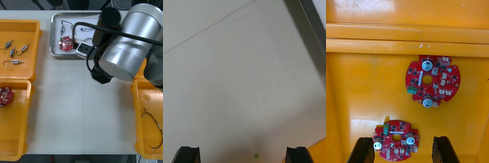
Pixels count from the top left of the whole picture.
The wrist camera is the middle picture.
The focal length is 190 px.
Tell me how far into the scene the spot at pixel <219, 91> sits, measured from the camera. (in centimetres) approx. 24.5 centimetres
Tell me how far into the scene the spot at pixel <211, 85> sits, measured from the camera. (in centimetres) approx. 24.1 centimetres
Tell me how far into the scene the spot at pixel <192, 25> sits, measured from the camera. (in centimetres) approx. 21.5 centimetres
Tell me how far into the scene the spot at pixel <250, 32> sits, measured from the camera. (in centimetres) approx. 22.7 centimetres
Tell me how far into the scene the spot at pixel <172, 37> sits, measured from the camera. (in centimetres) approx. 21.6 centimetres
Tell me how far into the scene the spot at pixel <268, 13> sits, measured from the camera. (in centimetres) approx. 22.3 centimetres
